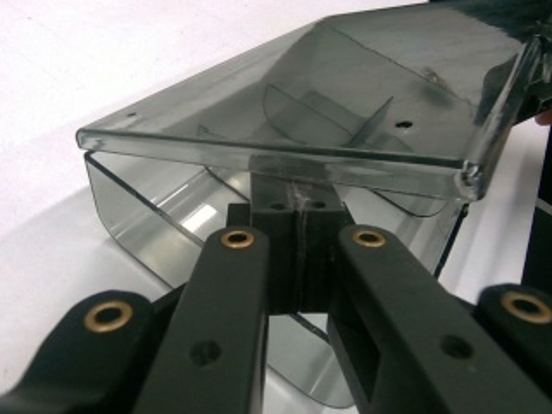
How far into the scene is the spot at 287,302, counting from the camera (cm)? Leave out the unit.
8.7
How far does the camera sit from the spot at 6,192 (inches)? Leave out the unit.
6.3
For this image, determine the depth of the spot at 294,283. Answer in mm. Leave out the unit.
87
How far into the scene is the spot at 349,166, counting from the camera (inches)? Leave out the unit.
3.6
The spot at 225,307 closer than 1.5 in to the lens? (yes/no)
no
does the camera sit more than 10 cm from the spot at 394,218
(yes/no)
yes
